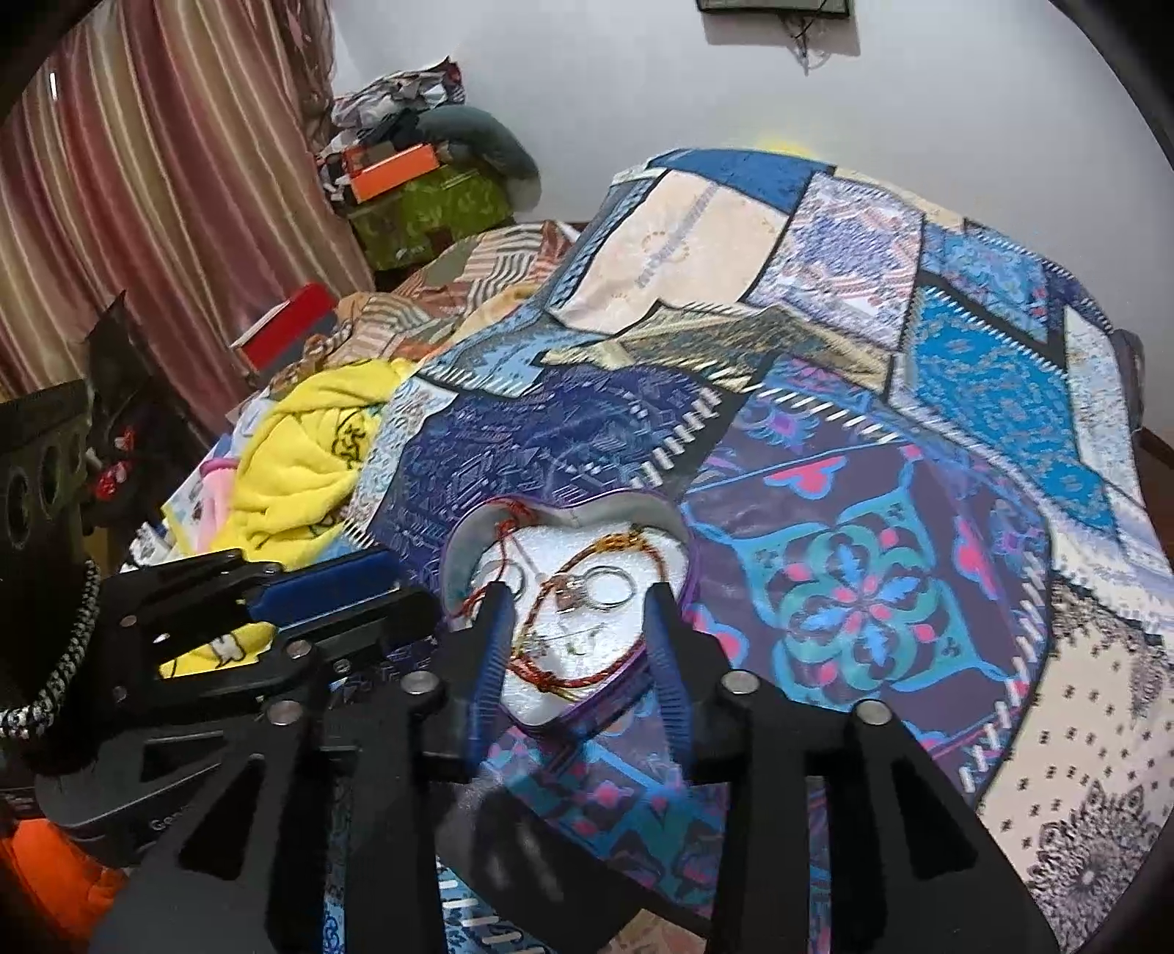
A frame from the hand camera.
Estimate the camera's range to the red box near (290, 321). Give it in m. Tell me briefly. Its depth is about 0.934 metres.
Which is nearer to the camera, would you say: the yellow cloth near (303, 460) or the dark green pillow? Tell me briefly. The yellow cloth, it seems.
